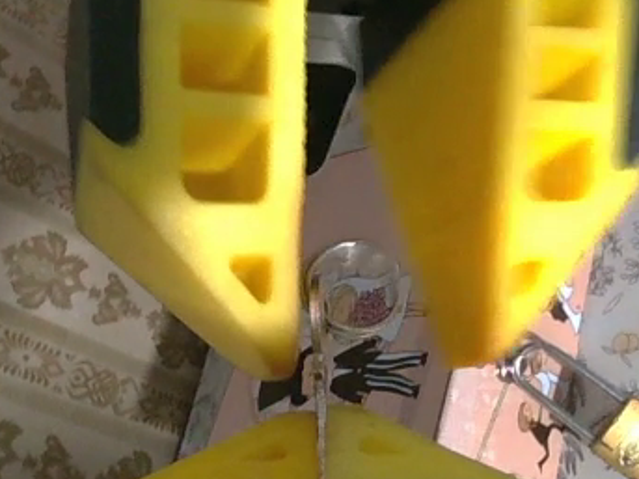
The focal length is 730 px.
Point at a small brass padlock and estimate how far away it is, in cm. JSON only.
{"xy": [628, 435], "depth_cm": 30.3}
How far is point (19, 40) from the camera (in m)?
0.64
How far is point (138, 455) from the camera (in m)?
0.60
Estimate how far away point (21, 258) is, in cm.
58.8
